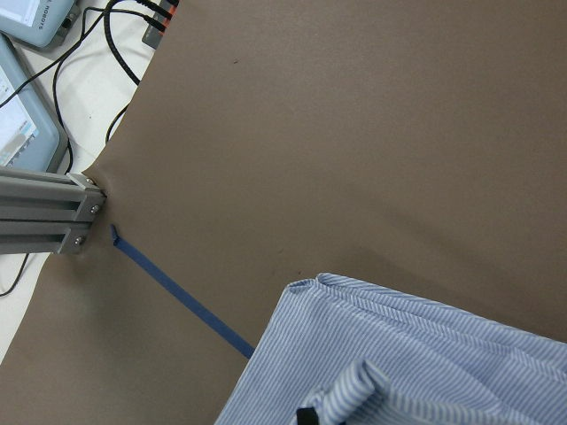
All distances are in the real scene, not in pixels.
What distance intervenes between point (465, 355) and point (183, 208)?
0.234 meters

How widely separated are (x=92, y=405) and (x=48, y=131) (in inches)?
12.90

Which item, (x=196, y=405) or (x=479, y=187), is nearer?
(x=479, y=187)

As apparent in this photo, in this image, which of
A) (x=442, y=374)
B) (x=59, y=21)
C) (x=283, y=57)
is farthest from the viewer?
(x=59, y=21)

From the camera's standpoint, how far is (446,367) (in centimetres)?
25.1

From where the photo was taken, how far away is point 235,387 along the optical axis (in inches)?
11.97

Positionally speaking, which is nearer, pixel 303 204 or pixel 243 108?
pixel 303 204

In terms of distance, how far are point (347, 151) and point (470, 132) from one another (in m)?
0.081

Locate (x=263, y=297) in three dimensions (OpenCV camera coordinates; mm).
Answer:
(-16, 65, 311)

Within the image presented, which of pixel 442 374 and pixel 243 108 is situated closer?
pixel 442 374

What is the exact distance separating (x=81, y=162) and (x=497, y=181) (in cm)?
47.8

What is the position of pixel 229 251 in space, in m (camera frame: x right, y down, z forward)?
(-0.043, 0.032, 0.324)

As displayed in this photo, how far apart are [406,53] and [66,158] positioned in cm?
44.7

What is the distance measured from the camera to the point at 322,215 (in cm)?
29.8

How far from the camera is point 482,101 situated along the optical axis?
26.2 cm

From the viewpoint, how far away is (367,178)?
0.287 meters

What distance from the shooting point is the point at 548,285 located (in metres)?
0.243

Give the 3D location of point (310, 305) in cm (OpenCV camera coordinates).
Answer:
(1.8, 6.5, 28.4)

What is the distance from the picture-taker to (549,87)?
24.8 cm

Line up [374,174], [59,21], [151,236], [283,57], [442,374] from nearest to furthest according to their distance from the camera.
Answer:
[442,374]
[374,174]
[283,57]
[151,236]
[59,21]

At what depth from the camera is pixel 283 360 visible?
0.944ft

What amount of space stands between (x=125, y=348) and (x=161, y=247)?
0.096m

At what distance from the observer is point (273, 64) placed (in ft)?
1.044
